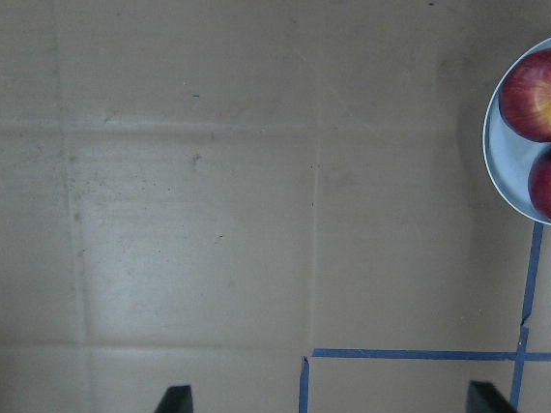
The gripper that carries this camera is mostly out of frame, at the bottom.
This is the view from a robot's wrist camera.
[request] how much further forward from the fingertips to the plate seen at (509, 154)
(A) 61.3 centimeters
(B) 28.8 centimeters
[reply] B
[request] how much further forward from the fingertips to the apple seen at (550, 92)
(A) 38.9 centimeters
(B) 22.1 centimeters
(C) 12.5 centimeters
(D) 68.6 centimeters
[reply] B
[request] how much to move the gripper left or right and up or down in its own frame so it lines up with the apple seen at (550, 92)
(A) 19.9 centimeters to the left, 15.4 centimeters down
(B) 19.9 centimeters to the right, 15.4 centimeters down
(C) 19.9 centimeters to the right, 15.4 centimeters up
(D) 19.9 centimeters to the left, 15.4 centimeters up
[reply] C
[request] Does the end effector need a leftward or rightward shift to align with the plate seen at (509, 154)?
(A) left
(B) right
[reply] B
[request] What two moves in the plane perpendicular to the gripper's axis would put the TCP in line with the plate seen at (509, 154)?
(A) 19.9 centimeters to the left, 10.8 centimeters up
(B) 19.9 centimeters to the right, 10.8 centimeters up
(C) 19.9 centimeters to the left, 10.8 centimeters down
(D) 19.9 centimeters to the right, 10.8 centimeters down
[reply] B
